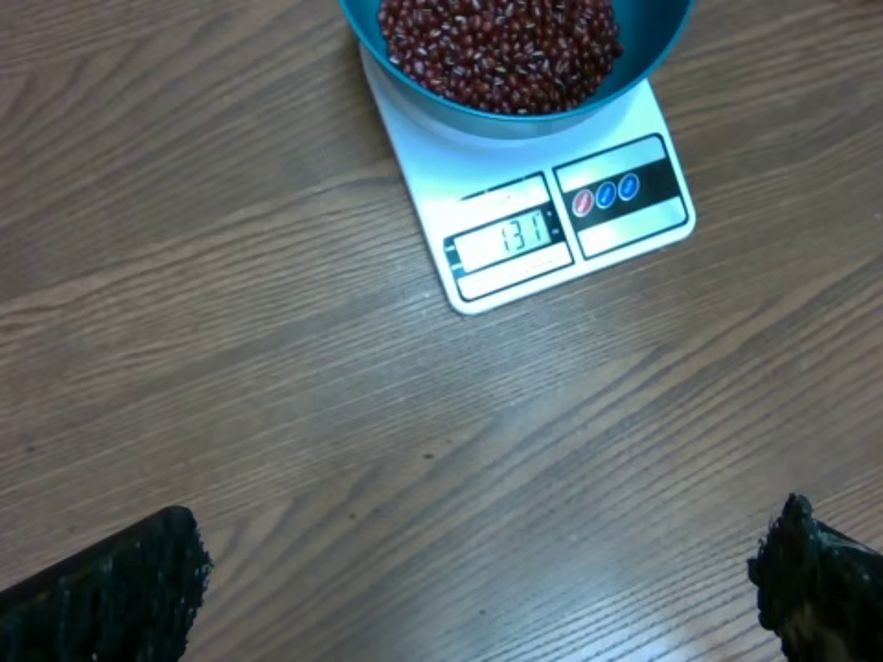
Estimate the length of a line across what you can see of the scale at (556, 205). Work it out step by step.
Physical size ~ 15.2 cm
Edge pixels: (408, 187), (655, 97)
Size in the image = sqrt((655 - 408)**2 + (187 - 97)**2) = 263 px
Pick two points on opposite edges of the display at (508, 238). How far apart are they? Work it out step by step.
Physical size ~ 5.2 cm
Edge pixels: (461, 256), (547, 224)
Size in the image = sqrt((547 - 461)**2 + (256 - 224)**2) = 92 px
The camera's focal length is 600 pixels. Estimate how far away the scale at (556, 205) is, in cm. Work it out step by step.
Distance from the camera = focal length * physical size / size in the image = 600 * 15.2 / 263 = 34.7 cm
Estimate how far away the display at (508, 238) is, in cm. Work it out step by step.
Distance from the camera = focal length * physical size / size in the image = 600 * 5.2 / 92 = 33.9 cm
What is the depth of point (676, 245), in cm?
36.1
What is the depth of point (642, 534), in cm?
34.4
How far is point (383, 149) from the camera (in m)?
0.353
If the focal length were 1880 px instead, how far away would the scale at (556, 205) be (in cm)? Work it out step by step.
Distance from the camera = focal length * physical size / size in the image = 1880 * 15.2 / 263 = 108.7 cm
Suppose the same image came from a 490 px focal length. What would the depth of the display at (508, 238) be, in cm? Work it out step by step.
Distance from the camera = focal length * physical size / size in the image = 490 * 5.2 / 92 = 27.7 cm
